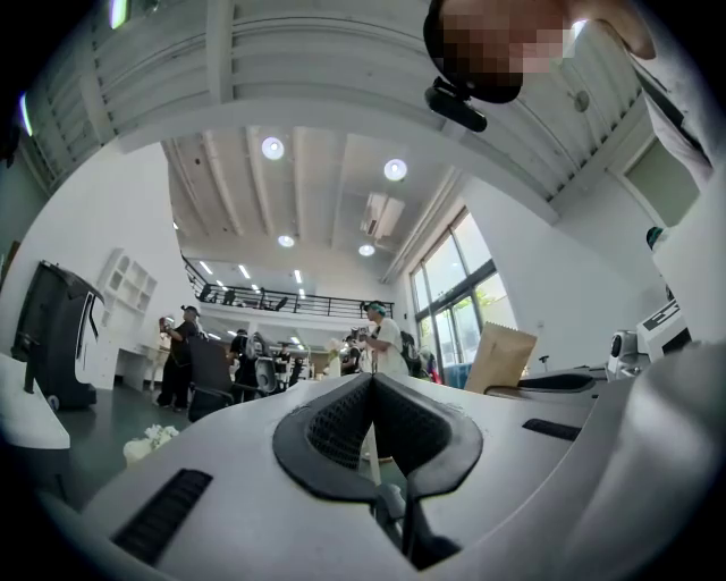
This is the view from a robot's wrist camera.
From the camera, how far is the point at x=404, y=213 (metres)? 5.23 m
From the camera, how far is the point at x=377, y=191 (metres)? 4.65 m
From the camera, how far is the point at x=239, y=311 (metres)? 4.83 m
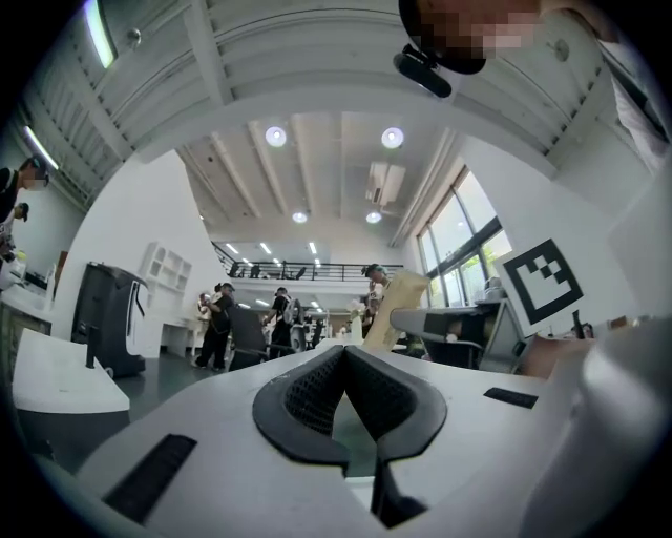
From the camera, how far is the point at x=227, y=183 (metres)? 4.79 m
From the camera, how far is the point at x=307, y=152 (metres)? 4.22 m
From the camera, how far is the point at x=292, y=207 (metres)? 6.38 m
